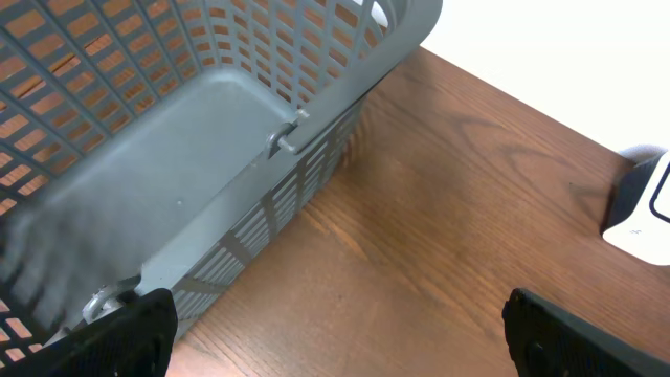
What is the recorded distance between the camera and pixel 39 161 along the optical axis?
368 millimetres

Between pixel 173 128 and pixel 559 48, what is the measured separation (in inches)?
20.72

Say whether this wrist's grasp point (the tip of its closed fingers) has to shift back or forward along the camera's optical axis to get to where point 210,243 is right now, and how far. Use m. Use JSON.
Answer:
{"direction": "forward", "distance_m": 0.058}

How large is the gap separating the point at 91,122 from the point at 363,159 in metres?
0.33

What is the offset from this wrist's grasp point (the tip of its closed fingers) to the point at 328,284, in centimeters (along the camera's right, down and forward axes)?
(-1.1, 8.0, 31.0)

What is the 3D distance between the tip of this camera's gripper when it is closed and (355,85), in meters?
0.13

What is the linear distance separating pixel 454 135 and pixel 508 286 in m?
0.22

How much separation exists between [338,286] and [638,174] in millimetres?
431

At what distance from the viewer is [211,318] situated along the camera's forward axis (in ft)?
1.25

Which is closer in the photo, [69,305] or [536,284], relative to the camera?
[69,305]

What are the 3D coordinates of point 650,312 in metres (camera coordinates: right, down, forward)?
(0.395, 0.156, 0.426)

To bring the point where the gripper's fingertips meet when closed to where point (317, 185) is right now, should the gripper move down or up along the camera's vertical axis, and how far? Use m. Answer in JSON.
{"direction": "up", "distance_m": 0.037}

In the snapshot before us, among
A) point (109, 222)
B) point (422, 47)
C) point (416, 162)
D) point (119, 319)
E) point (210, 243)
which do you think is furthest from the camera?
point (422, 47)

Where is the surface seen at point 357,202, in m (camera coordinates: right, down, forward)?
(0.025, 0.018, 0.447)

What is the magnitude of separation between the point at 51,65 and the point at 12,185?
0.15 m

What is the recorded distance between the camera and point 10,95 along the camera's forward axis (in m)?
0.29

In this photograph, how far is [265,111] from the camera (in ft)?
1.57

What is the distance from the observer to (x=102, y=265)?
386 millimetres

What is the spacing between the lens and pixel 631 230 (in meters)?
0.42

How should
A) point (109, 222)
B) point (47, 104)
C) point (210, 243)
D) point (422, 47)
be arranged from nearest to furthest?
point (210, 243), point (47, 104), point (109, 222), point (422, 47)

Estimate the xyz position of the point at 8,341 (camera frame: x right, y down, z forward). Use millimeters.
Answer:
(-288, 134, 296)

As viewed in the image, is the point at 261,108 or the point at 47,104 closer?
the point at 47,104

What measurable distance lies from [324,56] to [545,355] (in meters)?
0.32

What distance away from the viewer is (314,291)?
401mm

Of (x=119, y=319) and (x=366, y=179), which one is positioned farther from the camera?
(x=366, y=179)

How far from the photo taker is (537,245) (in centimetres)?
44.7

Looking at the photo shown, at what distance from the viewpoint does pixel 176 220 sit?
41.2 centimetres
